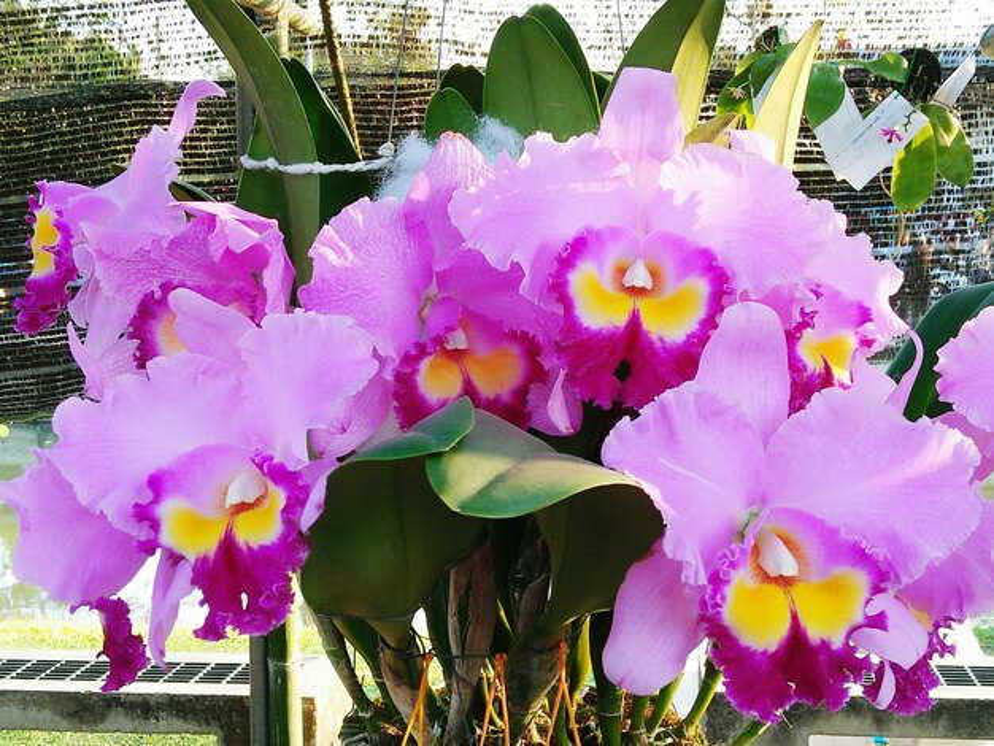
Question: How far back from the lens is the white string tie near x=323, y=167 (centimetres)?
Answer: About 78 centimetres from the camera.

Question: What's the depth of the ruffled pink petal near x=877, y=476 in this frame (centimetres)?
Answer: The camera is 68 centimetres from the ruffled pink petal near x=877, y=476.

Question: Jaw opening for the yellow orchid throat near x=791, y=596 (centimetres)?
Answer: About 6 centimetres.

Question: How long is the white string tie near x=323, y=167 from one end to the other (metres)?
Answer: Around 0.07 metres, longest side.

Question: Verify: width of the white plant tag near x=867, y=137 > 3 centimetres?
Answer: yes

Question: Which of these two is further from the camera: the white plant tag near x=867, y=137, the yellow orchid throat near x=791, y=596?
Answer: It's the white plant tag.

